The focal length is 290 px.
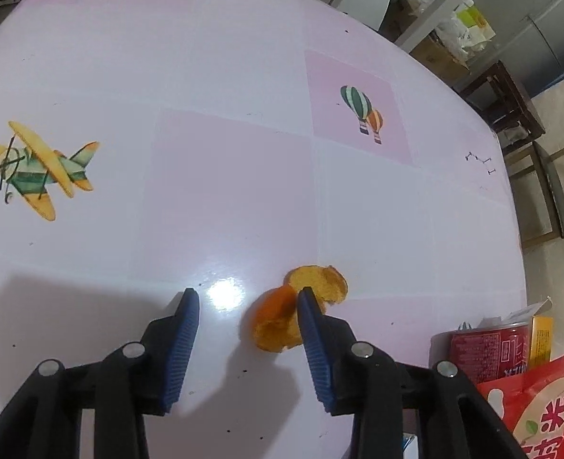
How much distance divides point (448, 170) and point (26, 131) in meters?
0.33

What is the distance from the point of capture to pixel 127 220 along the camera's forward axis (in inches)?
4.85

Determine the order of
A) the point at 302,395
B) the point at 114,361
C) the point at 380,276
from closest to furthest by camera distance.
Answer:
1. the point at 114,361
2. the point at 302,395
3. the point at 380,276

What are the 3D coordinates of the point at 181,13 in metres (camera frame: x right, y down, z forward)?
(-0.075, -0.172, 0.175)

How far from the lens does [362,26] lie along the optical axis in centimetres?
27.8

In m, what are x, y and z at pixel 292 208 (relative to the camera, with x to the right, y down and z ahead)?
(0.006, -0.011, 0.162)

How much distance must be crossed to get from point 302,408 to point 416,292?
0.11 m

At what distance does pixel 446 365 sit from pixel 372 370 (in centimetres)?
2.5

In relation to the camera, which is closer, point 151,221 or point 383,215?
point 151,221

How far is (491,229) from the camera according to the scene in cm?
26.1

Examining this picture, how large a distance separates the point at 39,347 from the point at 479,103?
199.6cm

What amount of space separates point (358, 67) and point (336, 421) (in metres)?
0.28

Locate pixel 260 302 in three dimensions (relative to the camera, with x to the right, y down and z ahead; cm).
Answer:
(-1.0, 3.6, 13.9)

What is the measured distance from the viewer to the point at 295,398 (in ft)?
0.43

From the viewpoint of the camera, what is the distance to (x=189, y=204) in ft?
0.45

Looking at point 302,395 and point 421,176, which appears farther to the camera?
point 421,176

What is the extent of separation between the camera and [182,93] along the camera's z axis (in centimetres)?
15.4

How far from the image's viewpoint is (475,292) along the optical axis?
219 mm

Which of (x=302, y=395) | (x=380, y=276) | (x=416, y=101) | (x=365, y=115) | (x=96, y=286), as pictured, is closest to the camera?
(x=96, y=286)

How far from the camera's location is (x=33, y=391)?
4.7 centimetres

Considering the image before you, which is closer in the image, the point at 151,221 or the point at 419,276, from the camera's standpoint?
the point at 151,221

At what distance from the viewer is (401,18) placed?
1069 millimetres

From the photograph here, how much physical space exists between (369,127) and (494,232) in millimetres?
195
